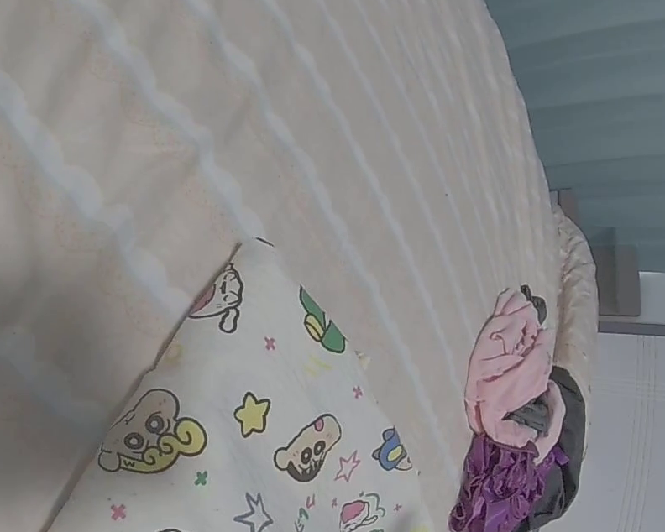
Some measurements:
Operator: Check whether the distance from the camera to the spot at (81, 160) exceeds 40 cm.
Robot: no
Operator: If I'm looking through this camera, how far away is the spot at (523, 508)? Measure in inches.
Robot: about 25.5 in
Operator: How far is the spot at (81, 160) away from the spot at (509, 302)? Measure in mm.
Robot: about 692 mm
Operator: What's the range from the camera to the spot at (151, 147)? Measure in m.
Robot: about 0.220 m
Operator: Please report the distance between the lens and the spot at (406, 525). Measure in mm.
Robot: about 337 mm
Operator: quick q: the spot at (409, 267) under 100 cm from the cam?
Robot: yes
